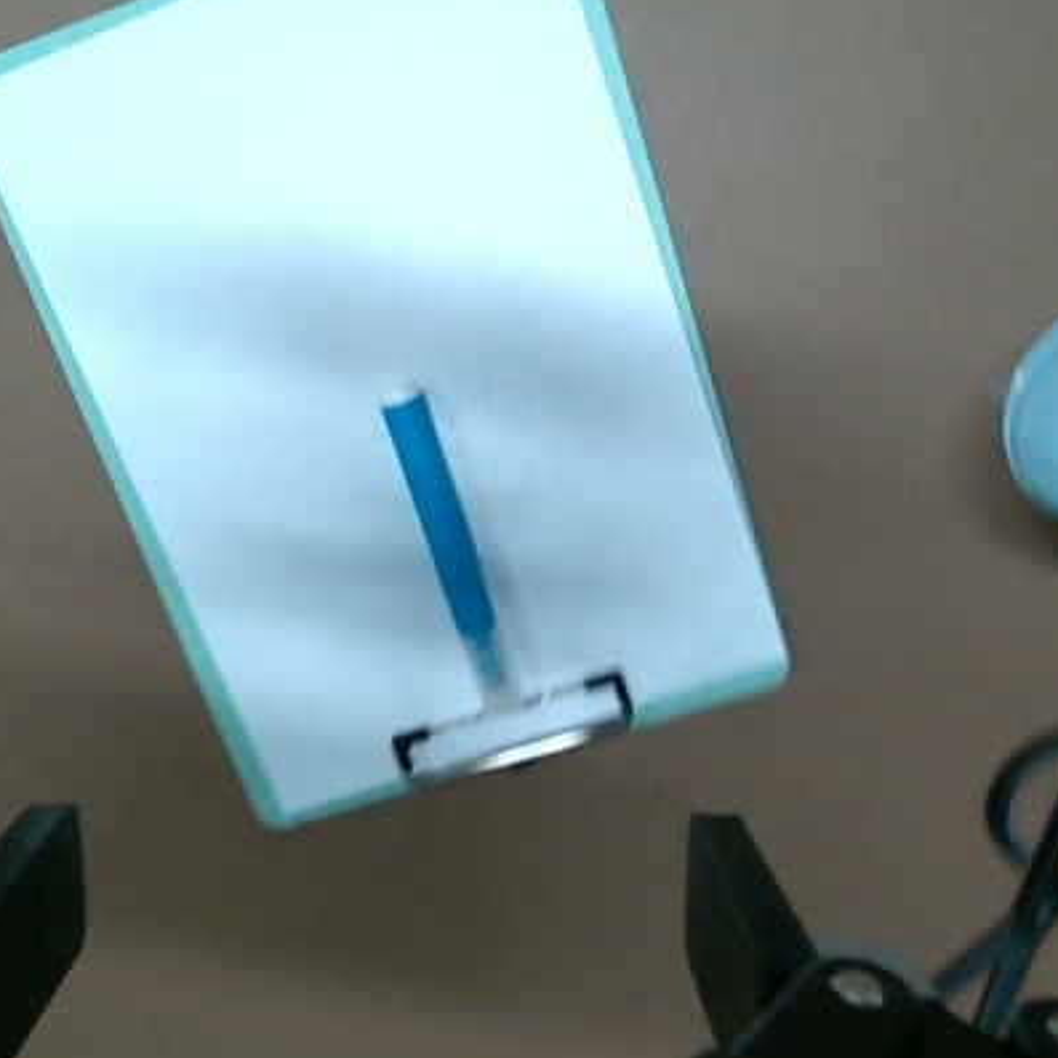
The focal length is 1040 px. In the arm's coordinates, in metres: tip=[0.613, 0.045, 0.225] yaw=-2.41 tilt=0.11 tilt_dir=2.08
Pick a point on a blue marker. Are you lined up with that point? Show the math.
Blue marker: pixel (411, 425)
Spot straight below the gripper: (441, 495)
Gap right in the image ≈ -0.010 m
Gap up in the image ≈ 0.026 m
Image right, in the arm's axes = (cos(yaw), sin(yaw)) = (cos(-2.41), sin(-2.41)) = (-0.744, -0.668)
Image up, in the arm's axes = (-sin(yaw), cos(yaw)) = (0.668, -0.744)
Move = gap right * image right + gap up * image up = -0.010 * (-0.744, -0.668) + 0.026 * (0.668, -0.744) = (0.025, -0.013) m
Target = tip + move = (0.613, 0.045) + (0.025, -0.013) = (0.638, 0.032) m
Length of the move = sqrt(0.025^2 + (-0.013)^2) = 0.028 m
Lined up (within 0.02 m)? 0.028 >= 0.02, so no
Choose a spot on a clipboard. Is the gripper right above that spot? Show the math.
Clipboard: pixel (334, 171)
Spot straight below the gripper: (441, 495)
Gap right in the image ≈ -0.036 m
Gap up in the image ≈ 0.114 m
Image right, in the arm's axes = (cos(yaw), sin(yaw)) = (cos(-2.41), sin(-2.41)) = (-0.744, -0.668)
Image up, in the arm's axes = (-sin(yaw), cos(yaw)) = (0.668, -0.744)
Move = gap right * image right + gap up * image up = -0.036 * (-0.744, -0.668) + 0.114 * (0.668, -0.744) = (0.103, -0.061) m
Target = tip + move = (0.613, 0.045) + (0.103, -0.061) = (0.716, -0.016) m
Length of the move = sqrt(0.103^2 + (-0.061)^2) = 0.120 m
Lined up (within 0.02 m)? 0.120 >= 0.02, so no
